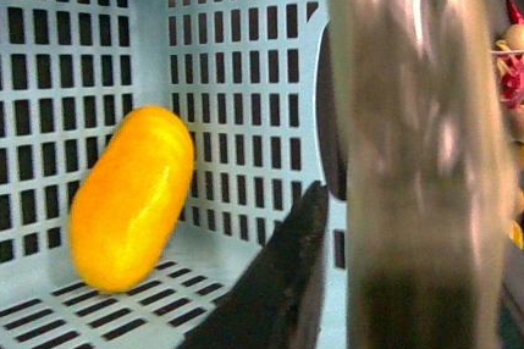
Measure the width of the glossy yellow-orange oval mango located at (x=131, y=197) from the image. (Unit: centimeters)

6.0 cm

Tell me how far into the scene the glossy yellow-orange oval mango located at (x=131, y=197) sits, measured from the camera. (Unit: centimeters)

Its depth is about 29.1 cm.

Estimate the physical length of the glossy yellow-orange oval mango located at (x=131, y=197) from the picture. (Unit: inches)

close to 4.5 in

